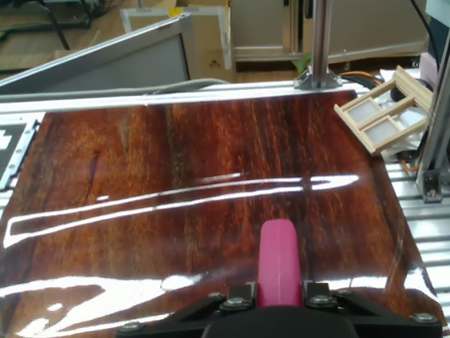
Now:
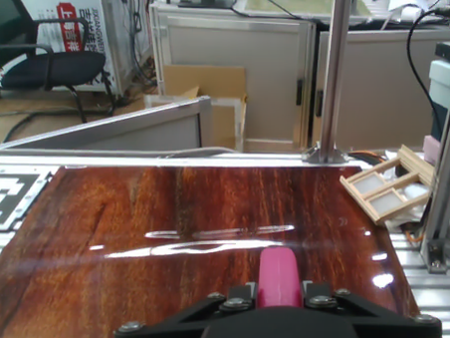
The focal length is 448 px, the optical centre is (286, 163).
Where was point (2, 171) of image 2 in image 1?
out of view
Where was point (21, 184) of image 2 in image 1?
[9, 137]
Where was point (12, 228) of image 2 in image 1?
[9, 186]
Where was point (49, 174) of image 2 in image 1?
[36, 123]
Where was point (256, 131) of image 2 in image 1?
[243, 38]
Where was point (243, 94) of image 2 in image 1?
out of view
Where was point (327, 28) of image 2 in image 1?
out of view
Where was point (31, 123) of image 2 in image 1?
[7, 42]
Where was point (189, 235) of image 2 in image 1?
[187, 181]
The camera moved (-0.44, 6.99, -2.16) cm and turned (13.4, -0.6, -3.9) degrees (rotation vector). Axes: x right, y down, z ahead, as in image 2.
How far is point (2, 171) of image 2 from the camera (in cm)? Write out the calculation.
Same point in image 1: out of view, so can't triangulate
Depth ≈ 86.0 cm
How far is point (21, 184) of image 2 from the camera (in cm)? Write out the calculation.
Same point in image 1: (9, 137)
Lens distortion: small
Without the rotation = (9, 137) rotated by (-13.4, 0.6, 3.9) degrees = (12, 223)
Disparity in y = 223 − 184 = 39 px
Pixels from centre = 223 − 163 = 60 px
Depth = (focal length × move down − pixels from centre × move ahead) / disparity = (448 × 6.99 − 60 × (-2.16)) / 39 = (3131.52 − (-129.6)) / 39 = 3261.12 / 39 = 83.6 cm
